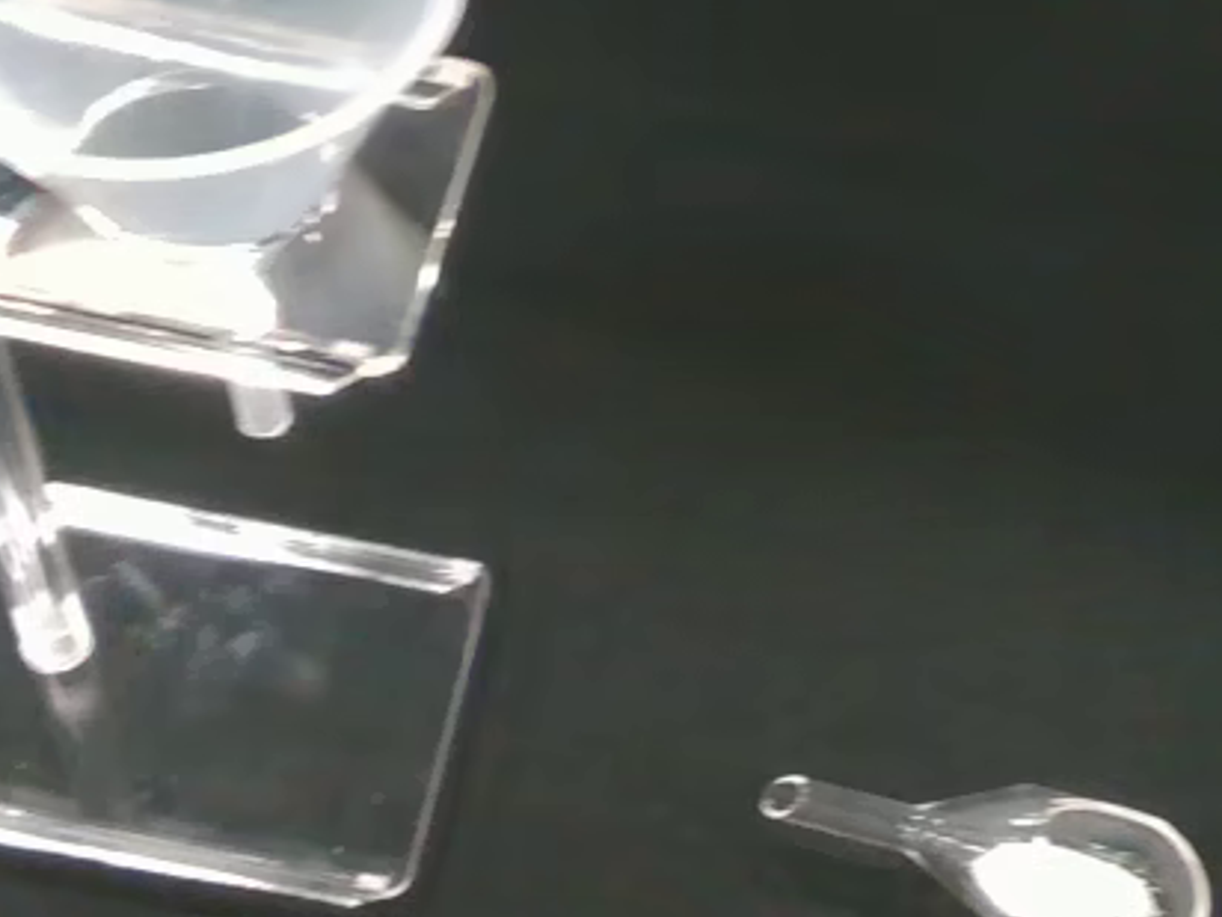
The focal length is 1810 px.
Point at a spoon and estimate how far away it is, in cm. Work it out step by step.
Position in the image: (1039, 862)
Opposite edges: (764, 790), (1211, 909)
Size in the image = sqrt((1211 - 764)^2 + (909 - 790)^2) = 463 px
True size: about 10.9 cm
Distance = focal length * true size / size in the image = 1810 * 10.9 / 463 = 42.6 cm
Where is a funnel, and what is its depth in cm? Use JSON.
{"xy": [176, 10], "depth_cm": 32.5}
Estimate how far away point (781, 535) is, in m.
0.51
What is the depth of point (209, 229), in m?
0.29
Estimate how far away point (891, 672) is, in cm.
48.1
